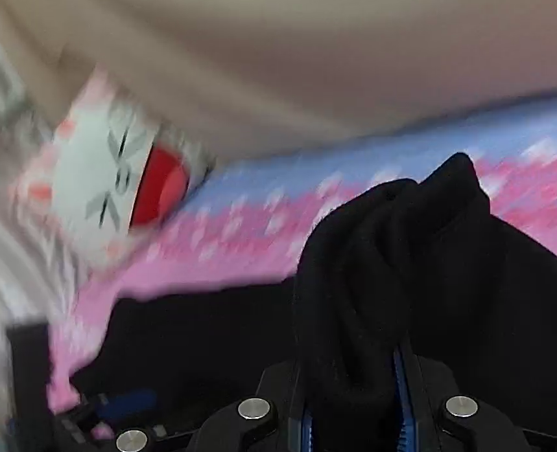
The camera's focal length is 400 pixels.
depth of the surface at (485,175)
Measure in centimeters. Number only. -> 34.9
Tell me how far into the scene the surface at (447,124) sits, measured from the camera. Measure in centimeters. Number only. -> 44.5
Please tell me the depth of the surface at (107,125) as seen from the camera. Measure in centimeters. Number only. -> 73.4
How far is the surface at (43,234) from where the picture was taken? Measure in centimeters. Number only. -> 82.6
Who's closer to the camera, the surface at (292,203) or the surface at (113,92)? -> surface at (292,203)
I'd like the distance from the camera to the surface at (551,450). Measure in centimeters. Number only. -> 5.6
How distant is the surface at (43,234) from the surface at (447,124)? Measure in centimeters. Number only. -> 86.0
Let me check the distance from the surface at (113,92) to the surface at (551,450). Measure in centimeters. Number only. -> 85.9
